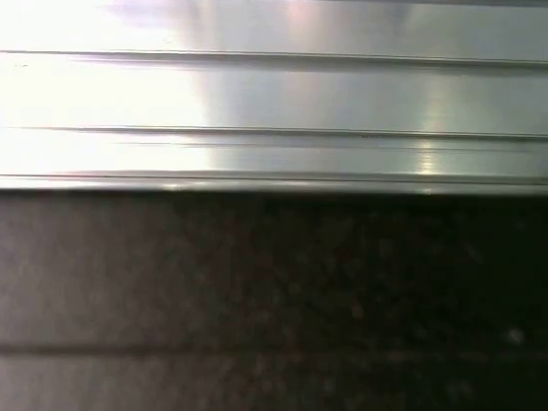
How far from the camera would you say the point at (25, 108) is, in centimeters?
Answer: The depth is 21.0 cm.
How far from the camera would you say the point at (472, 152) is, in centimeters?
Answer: Approximately 20.2 cm.
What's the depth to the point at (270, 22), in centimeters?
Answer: About 21.0 cm from the camera.
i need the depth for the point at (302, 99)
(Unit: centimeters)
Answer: Close to 20.7 cm.
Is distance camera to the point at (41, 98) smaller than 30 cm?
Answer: Yep.
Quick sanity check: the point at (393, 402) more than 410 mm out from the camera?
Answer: Nope.
